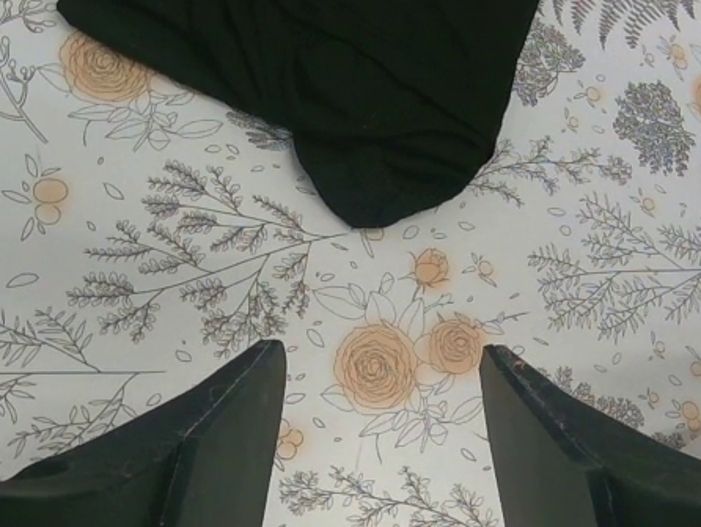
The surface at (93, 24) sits 10.9 inches from the camera.
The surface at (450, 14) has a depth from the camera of 12.5 inches.
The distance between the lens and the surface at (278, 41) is 11.2 inches.
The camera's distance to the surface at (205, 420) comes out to 3.8 inches.
